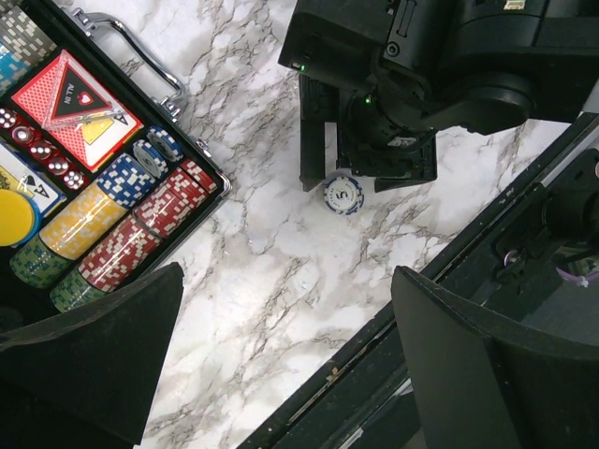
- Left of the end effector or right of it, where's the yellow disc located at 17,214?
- left
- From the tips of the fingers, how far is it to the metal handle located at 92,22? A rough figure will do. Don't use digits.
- thirteen inches
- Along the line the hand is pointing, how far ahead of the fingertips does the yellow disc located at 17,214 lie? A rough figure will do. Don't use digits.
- five inches
